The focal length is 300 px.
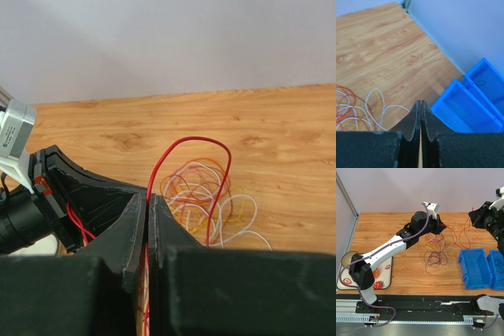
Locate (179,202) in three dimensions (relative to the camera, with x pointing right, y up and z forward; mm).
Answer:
(25, -76, 669)

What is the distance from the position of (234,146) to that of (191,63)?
0.219 metres

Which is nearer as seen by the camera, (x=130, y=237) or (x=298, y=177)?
(x=130, y=237)

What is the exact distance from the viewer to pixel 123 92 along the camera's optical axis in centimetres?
85.3

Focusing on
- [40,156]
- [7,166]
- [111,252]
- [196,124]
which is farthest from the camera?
[196,124]

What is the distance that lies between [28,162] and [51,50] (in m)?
0.585

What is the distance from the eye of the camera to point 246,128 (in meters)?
0.706

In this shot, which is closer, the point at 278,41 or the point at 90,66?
the point at 278,41

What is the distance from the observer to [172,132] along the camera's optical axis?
30.13 inches

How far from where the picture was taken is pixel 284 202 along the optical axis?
0.604m

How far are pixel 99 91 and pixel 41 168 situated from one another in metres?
0.657

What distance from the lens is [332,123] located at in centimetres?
65.1

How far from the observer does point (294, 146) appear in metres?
0.651

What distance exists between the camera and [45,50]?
0.751 m

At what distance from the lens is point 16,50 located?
2.521 ft

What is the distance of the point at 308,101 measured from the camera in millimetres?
691

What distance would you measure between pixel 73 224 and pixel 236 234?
1.277 feet

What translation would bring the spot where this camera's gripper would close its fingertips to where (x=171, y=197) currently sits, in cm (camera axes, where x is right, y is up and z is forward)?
(1.9, -4.9, 53.1)

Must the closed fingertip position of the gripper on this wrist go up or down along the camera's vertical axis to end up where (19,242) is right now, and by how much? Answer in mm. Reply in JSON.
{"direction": "down", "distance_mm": 56}

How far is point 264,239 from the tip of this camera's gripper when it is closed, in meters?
0.489

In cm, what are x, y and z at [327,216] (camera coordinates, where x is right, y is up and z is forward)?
(29.2, -8.8, 57.1)

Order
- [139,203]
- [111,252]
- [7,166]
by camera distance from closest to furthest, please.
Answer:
[111,252] < [139,203] < [7,166]

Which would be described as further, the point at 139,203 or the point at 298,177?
the point at 298,177

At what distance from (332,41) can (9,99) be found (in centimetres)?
92.5

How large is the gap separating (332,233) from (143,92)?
1.855 feet

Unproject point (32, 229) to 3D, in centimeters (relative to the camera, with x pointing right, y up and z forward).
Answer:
(-13.1, -6.0, 28.2)

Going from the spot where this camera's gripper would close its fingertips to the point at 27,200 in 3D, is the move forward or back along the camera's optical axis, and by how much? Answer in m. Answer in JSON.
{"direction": "forward", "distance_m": 0.129}
